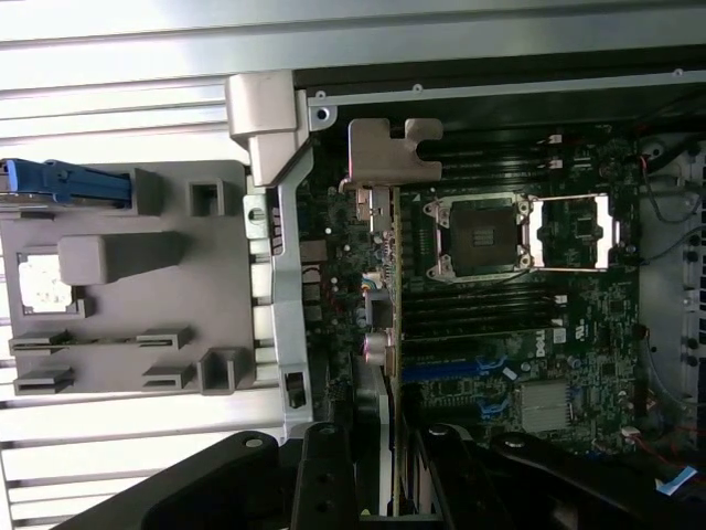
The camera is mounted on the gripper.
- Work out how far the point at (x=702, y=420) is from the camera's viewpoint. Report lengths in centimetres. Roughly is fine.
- The point at (x=702, y=420) sits about 37 cm away.
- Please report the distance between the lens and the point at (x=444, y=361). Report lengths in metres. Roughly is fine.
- Roughly 0.39 m.
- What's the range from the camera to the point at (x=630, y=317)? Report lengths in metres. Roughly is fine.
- Somewhere near 0.39 m.
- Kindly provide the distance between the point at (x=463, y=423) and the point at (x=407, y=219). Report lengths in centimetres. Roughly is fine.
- roughly 19 cm
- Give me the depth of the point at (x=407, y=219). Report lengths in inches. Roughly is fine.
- 15 in or so.
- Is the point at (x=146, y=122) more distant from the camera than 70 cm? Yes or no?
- no
